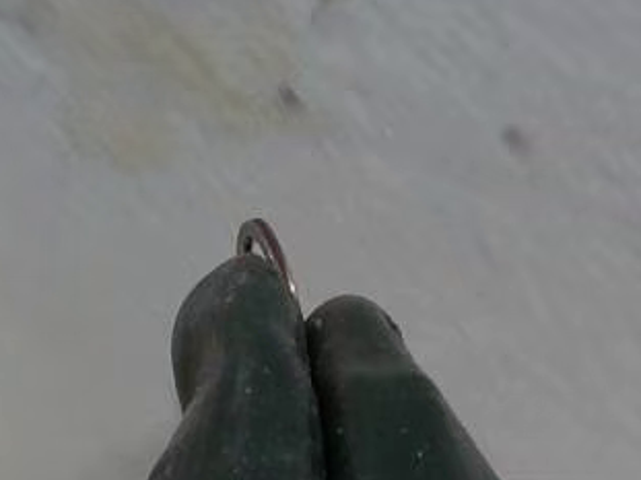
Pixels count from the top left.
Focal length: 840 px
Q1. More than 33 cm between the camera and the point at (582, 73)?
A1. No.

Q2. What's farther from the viewpoint: the point at (446, 219) or the point at (79, 200)?
A2. The point at (79, 200).

Q3. How far does the point at (413, 268) lie from the point of view of this shot? Report lengths in cm.
A3. Approximately 20.5 cm.

Q4. Can you estimate how far the point at (582, 73) is from the point at (413, 268)? Report lengths in cm.
A4. Approximately 5.8 cm.

Q5. Tell me if the point at (343, 464) is farther away than the point at (118, 5).
A5. No.

Q6. Let me know whether the point at (91, 132) is farther from the camera than 20 cm.
A6. Yes.

Q7. Let me check the distance from the point at (343, 464) to the point at (118, 5). Report lengths in cm.
A7. Approximately 17.8 cm.

